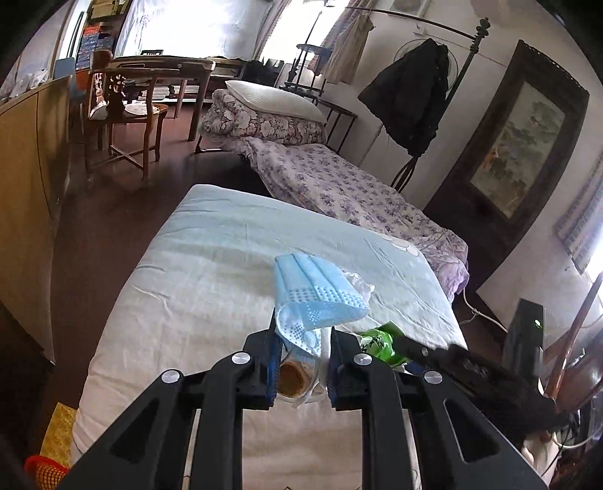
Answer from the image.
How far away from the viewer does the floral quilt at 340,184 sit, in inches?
The depth is 45.9 in.
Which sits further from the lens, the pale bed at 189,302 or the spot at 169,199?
The spot at 169,199 is the farther one.
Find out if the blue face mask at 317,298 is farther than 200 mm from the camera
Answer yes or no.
no
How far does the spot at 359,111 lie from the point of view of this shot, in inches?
Maybe 61.5 in.
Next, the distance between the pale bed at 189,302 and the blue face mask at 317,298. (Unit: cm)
~16.1 cm
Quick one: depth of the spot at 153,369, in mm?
About 144 mm from the camera.
